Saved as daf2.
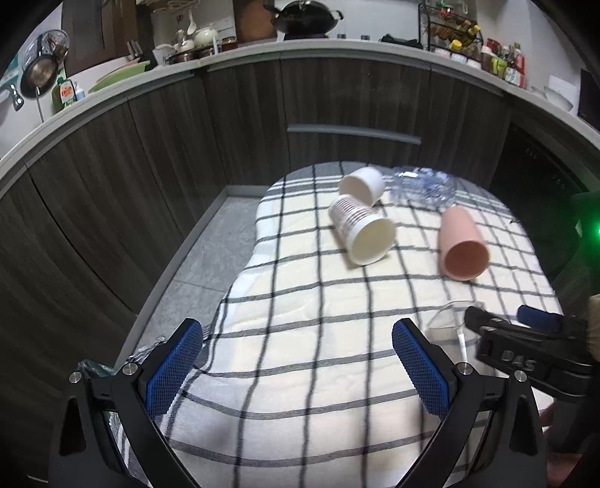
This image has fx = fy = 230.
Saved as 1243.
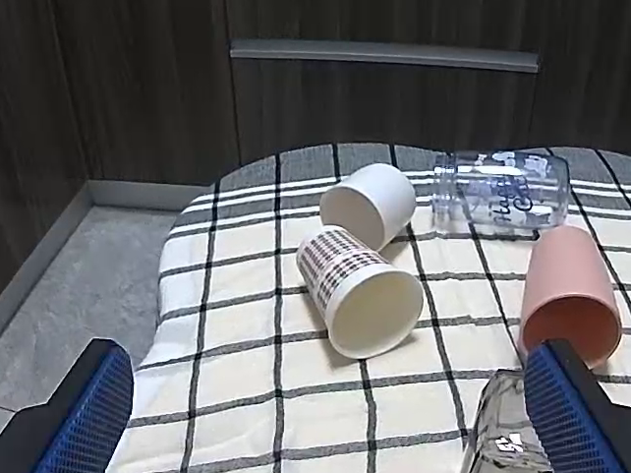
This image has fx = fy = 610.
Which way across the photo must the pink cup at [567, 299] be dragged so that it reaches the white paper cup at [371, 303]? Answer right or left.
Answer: Left.
